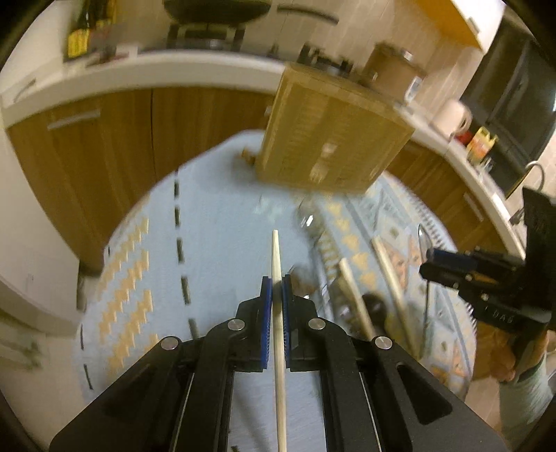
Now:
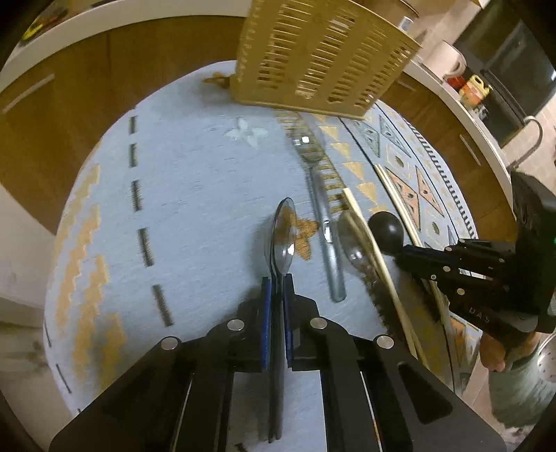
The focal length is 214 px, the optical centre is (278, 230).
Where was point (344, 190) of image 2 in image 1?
[341, 259]
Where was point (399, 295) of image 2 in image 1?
hidden
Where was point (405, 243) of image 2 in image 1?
[389, 307]
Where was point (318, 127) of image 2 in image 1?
[325, 206]
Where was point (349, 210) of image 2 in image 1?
[343, 276]
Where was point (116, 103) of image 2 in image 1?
[153, 152]
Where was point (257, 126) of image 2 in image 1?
[275, 204]
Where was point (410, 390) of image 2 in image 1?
on the gripper
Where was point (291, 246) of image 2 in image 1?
hidden
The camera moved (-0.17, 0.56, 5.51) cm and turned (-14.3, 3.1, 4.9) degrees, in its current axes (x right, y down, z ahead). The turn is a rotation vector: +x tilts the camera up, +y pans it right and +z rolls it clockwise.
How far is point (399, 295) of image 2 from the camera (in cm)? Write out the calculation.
Match in image 1: hidden, so can't triangulate
Estimated depth ≈ 16.4 cm
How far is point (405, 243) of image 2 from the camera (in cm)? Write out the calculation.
Match in image 1: (389, 307)
Lens distortion: too large to triangulate
Estimated depth ≈ 19.0 cm
